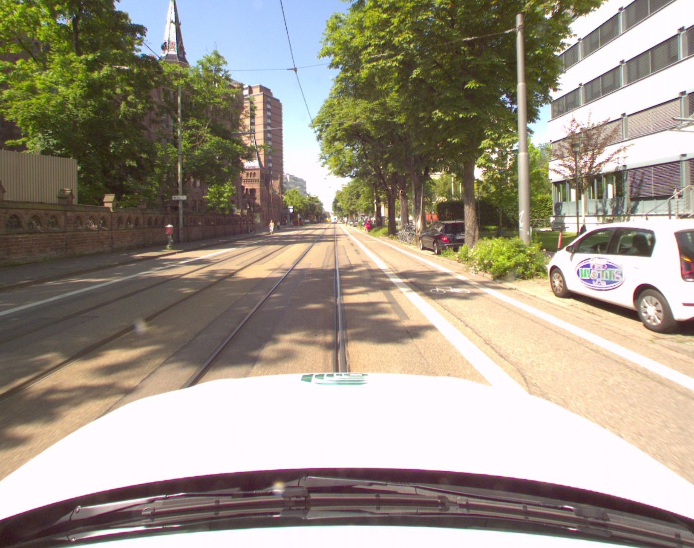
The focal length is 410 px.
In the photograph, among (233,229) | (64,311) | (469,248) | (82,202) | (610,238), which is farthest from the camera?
(233,229)

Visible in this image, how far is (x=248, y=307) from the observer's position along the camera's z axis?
7.32 m

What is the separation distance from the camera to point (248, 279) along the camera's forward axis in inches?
415

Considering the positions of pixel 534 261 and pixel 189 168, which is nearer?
pixel 534 261

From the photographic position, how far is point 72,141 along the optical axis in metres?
20.2

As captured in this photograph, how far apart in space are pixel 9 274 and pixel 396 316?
1233 cm

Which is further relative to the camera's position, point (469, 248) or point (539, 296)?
point (469, 248)

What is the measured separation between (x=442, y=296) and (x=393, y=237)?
875 inches

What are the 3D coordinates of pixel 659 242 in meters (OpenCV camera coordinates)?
(4.20, -0.45, 5.79)

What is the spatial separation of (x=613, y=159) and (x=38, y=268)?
1058 inches

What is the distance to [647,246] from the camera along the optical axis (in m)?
6.07

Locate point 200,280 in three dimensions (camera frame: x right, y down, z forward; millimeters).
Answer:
(-3826, 148, 10676)

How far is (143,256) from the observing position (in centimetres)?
1860

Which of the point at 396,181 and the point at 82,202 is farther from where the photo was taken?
the point at 396,181

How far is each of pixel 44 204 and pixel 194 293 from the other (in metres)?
10.7

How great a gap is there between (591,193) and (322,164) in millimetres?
26143

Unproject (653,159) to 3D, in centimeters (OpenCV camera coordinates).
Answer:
(1616, -603, 2201)

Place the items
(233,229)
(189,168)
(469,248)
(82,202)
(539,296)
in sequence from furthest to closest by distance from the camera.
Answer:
(233,229) → (189,168) → (82,202) → (469,248) → (539,296)

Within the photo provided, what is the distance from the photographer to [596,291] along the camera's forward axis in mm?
7097

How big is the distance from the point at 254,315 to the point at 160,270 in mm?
7988

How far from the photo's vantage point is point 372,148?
29.0 meters

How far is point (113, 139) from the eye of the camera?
20.3 metres

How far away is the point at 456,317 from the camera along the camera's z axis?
648cm
